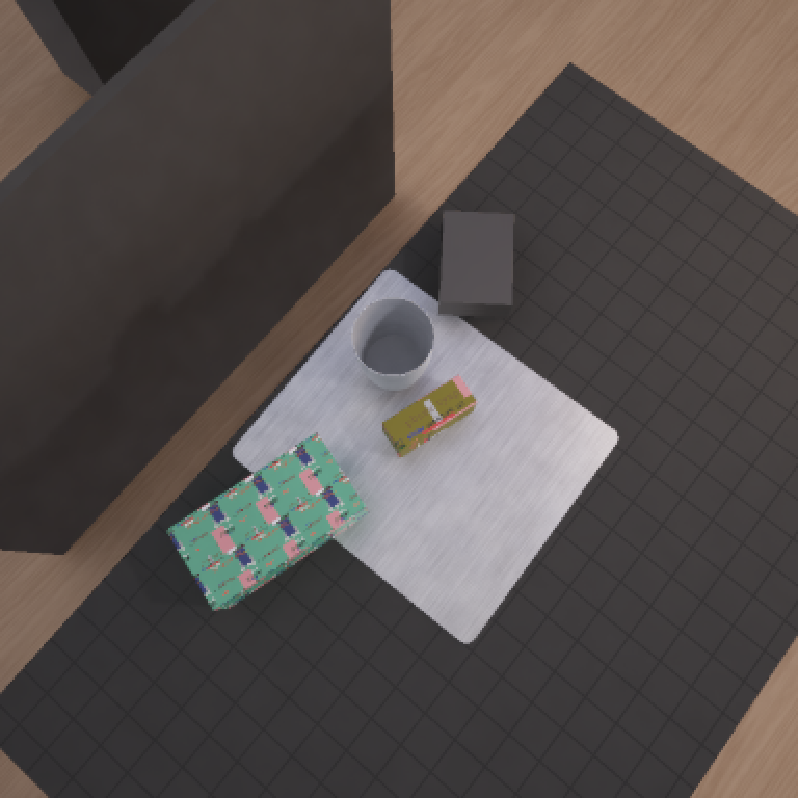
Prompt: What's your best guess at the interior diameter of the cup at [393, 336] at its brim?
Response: about 0.090 meters

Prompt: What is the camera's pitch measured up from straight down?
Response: about 14°

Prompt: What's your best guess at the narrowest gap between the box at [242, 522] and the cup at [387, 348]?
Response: about 0.088 meters

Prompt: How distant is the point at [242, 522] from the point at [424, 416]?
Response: about 0.233 meters

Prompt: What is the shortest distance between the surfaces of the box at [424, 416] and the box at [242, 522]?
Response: about 0.067 meters

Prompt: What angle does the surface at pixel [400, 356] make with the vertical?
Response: about 90°

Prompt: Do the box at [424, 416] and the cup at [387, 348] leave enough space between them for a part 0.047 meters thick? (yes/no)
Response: no

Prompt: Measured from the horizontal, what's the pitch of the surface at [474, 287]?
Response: about 0°

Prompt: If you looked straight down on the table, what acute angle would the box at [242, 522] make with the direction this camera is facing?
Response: about 58°

